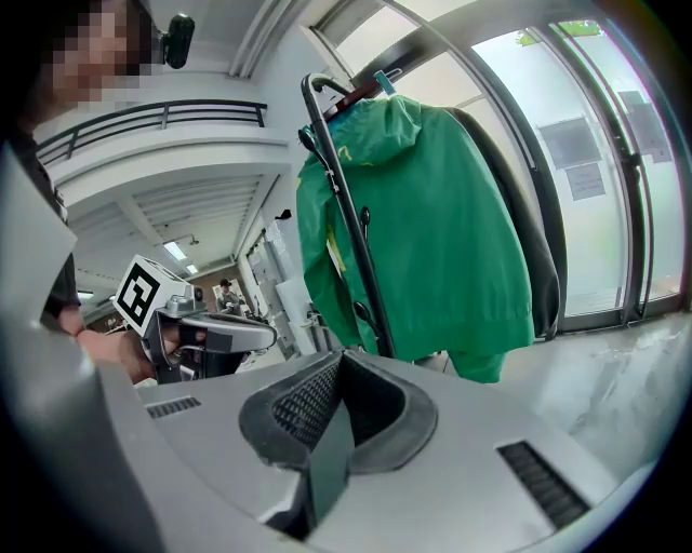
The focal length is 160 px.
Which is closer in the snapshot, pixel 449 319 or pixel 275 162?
pixel 449 319

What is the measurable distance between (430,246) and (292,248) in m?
1.675

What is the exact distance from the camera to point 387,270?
0.371m

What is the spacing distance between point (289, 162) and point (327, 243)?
7.122 ft

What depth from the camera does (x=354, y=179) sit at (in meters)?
0.357

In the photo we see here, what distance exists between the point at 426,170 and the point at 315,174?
11.34 inches

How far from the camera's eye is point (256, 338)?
16.2cm

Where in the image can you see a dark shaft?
(361, 270)

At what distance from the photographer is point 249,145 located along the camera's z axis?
1434mm

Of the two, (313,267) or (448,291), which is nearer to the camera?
(448,291)

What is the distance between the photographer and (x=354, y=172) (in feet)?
1.147

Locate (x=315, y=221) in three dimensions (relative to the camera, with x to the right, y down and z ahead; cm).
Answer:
(-8.0, -13.1, 39.1)

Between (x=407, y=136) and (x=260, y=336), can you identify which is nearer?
(x=260, y=336)

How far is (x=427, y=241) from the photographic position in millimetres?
306

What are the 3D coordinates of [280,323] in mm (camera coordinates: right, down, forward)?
(-899, 661, 2056)

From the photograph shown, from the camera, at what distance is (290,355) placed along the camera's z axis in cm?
239.0

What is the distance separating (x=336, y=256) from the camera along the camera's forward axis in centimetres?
40.5

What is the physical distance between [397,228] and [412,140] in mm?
181
